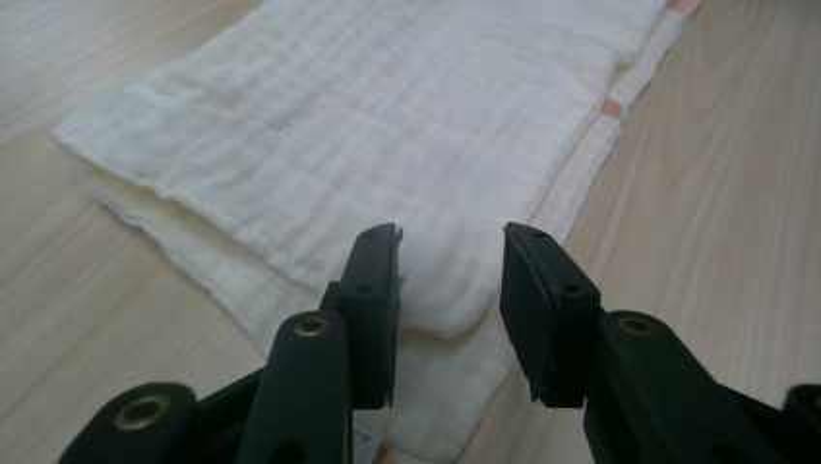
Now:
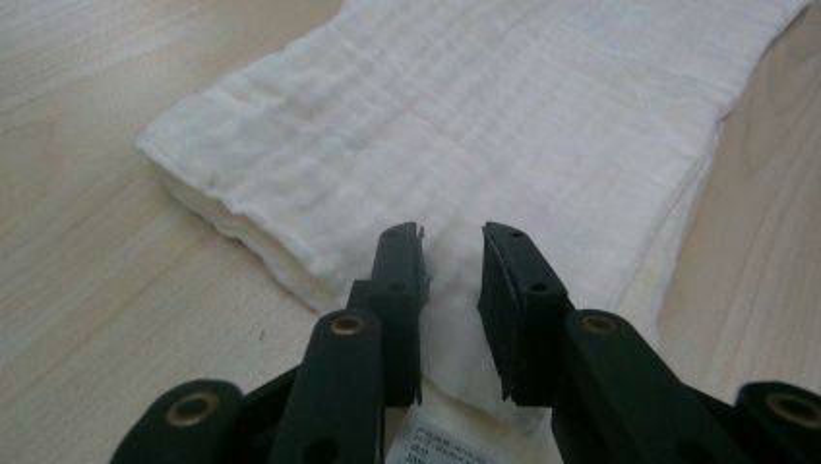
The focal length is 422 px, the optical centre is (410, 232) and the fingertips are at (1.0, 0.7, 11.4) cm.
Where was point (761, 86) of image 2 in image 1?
[679, 92]
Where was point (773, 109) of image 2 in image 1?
[691, 116]
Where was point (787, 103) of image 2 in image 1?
[705, 108]
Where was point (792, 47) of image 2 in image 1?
[709, 48]
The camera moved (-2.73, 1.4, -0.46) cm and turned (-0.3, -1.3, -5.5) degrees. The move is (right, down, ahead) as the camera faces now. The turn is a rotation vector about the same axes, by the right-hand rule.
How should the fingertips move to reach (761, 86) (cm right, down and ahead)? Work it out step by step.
Same point in image 1: (679, 92)
Lens distortion: small
Corrected for the turn = (679, 92) rotated by (0.3, 1.3, 5.5) degrees = (706, 115)
Parallax in x = 706 − 761 = -55 px
Pixels from centre = 706 − 410 = 296 px
Depth = (focal length × move right − pixels from centre × move ahead) / parallax = (422 × (-2.73) − 296 × (-0.46)) / (-55) = (-1152.06 − (-136.16)) / (-55) = -1015.9 / (-55) = 18.5 cm
Right of the camera ≈ 15.6 cm
Down from the camera ≈ -6.5 cm
Offset = (right, down, depth) − fingertips = (15.6, -6.5, 18.5) − (1.0, 0.7, 11.4) = (14.6, -7.2, 7.1) cm
Between the fingers? no
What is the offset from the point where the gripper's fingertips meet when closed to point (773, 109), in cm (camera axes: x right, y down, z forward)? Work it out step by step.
Same point in image 1: (691, 116)
Lens distortion: small
Corrected for the turn = (691, 116) rotated by (0.3, 1.3, 5.5) degrees = (716, 140)
Parallax in x = 716 − 773 = -57 px
Pixels from centre = 716 − 410 = 306 px
Depth = (focal length × move right − pixels from centre × move ahead) / parallax = (422 × (-2.73) − 306 × (-0.46)) / (-57) = (-1152.06 − (-140.76)) / (-57) = -1011.3 / (-57) = 17.7 cm
Right of the camera ≈ 15.4 cm
Down from the camera ≈ -5.2 cm
Offset = (right, down, depth) − fingertips = (15.4, -5.2, 17.7) − (1.0, 0.7, 11.4) = (14.4, -5.9, 6.3) cm
Between the fingers? no
